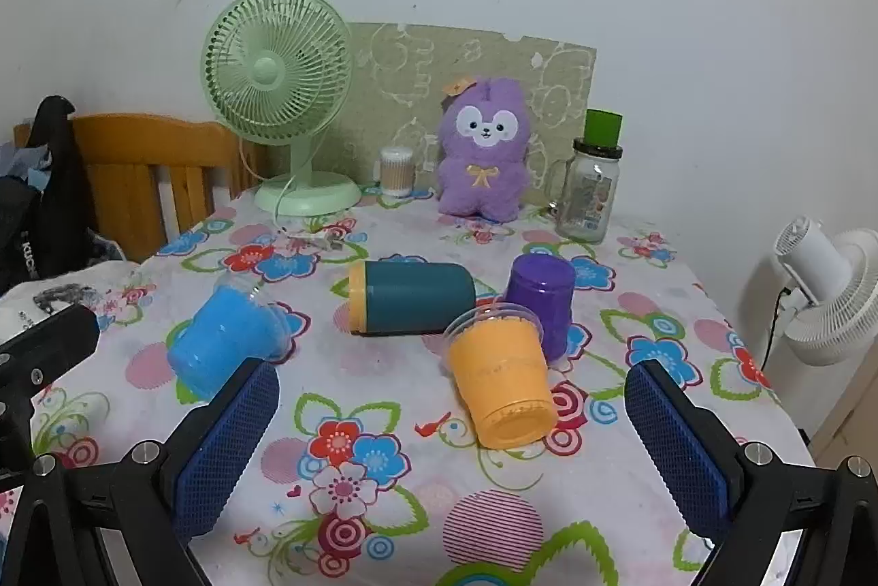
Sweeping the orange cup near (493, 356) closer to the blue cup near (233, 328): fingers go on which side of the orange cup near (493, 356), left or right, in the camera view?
Right.
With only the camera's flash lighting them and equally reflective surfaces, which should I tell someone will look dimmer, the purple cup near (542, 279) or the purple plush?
The purple plush.
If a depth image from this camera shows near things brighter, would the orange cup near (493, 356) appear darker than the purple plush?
No.
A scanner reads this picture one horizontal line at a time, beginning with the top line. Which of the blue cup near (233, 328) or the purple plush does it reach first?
The purple plush.
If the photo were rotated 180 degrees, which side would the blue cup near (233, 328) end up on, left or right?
Right.
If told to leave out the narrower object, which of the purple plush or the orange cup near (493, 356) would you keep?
The purple plush.
